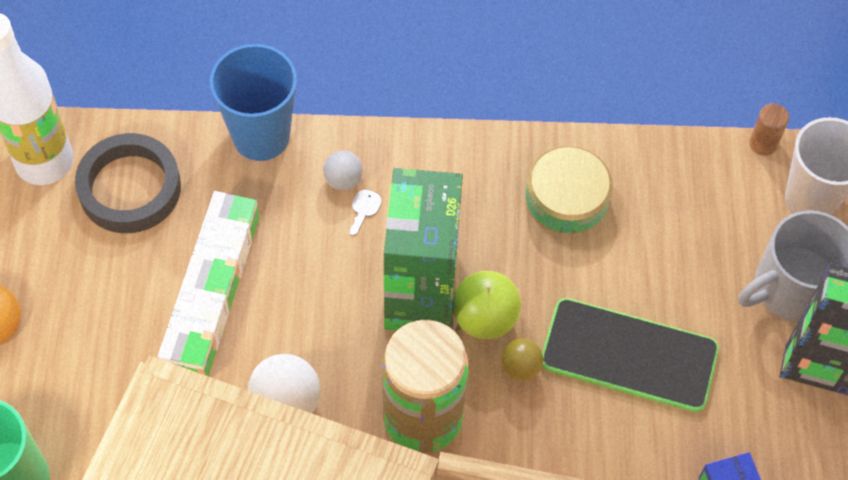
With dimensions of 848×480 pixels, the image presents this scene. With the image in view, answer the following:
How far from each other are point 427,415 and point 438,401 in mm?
27

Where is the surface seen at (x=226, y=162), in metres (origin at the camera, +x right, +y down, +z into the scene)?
(-0.201, -0.079, 1.604)

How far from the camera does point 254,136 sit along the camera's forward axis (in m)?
1.55

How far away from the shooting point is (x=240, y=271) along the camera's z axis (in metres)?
1.54

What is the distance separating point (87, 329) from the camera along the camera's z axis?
4.969 feet

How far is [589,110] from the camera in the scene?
2.47m

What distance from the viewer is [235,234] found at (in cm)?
152.2

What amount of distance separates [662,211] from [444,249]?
12.04 inches

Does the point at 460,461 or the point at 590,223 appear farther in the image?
the point at 590,223

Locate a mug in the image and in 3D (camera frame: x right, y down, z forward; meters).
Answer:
(801, 258), at (0.374, 0.018, 1.559)

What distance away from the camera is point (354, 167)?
5.128 feet

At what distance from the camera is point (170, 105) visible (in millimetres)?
2461

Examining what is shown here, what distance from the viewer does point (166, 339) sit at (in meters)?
1.47

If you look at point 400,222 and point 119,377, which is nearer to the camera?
point 400,222

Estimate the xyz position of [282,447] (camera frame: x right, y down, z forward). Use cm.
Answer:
(-11.2, 16.4, 124.0)

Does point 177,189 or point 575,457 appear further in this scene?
point 177,189

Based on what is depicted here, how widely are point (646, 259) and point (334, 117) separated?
1.159 ft

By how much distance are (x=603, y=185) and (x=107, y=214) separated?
0.49 m
